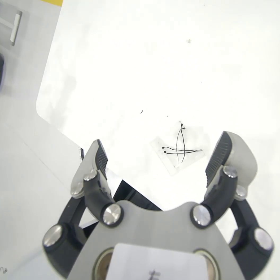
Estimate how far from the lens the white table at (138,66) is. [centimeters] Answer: The white table at (138,66) sits about 32.1 centimeters away.
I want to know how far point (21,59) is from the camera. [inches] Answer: Its depth is about 76.7 inches.
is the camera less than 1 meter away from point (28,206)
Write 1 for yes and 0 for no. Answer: 0
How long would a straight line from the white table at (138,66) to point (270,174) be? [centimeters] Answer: approx 40.0 centimeters
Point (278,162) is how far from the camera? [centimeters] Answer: Depth: 19.2 centimeters.
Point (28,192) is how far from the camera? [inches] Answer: Around 82.1 inches.
